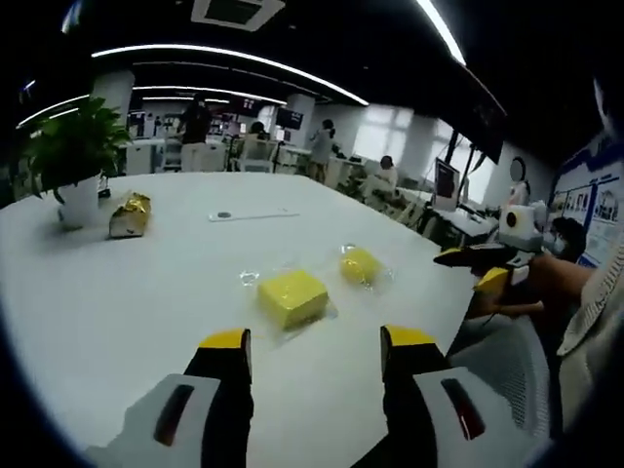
<question>Where in the image do you see a flat white strip, and how far from the camera (in centimetres)?</question>
<answer>[253, 214], 60 centimetres</answer>
<question>Point to the round block.</question>
<answer>[360, 263]</answer>
<question>Can the camera see the square block right now? Yes or no?</question>
<answer>yes</answer>
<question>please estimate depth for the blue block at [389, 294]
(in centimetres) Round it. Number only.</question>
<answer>no blue block in this image</answer>
